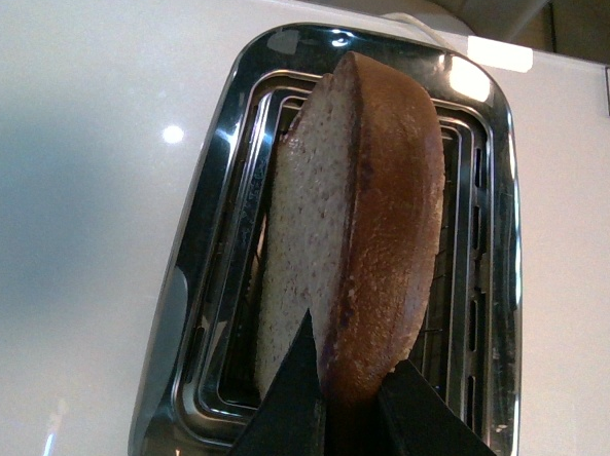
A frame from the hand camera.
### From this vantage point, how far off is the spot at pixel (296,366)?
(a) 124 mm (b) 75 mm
b

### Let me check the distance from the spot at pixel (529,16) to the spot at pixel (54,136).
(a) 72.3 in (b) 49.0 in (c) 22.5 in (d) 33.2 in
d

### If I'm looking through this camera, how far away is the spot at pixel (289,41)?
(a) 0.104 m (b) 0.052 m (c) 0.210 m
c

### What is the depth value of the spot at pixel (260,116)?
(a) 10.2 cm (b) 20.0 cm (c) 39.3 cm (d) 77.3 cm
b

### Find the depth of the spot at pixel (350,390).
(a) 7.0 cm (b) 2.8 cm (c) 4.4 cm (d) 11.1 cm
a

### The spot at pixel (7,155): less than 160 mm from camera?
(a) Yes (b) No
b

